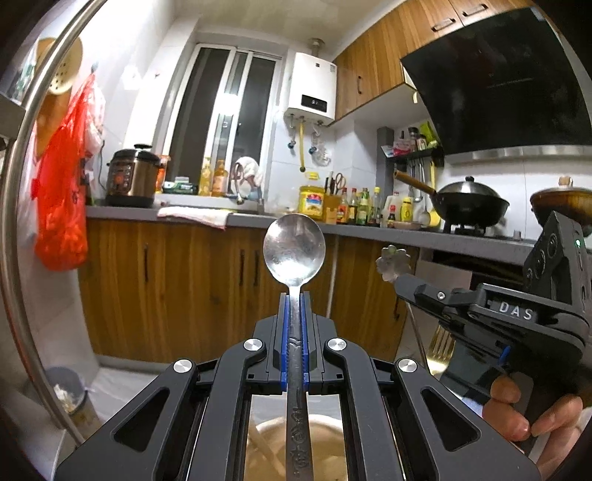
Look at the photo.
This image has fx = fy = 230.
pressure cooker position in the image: (131, 178)
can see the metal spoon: yes
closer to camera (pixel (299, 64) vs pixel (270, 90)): pixel (299, 64)
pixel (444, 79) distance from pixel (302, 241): 1183 millimeters
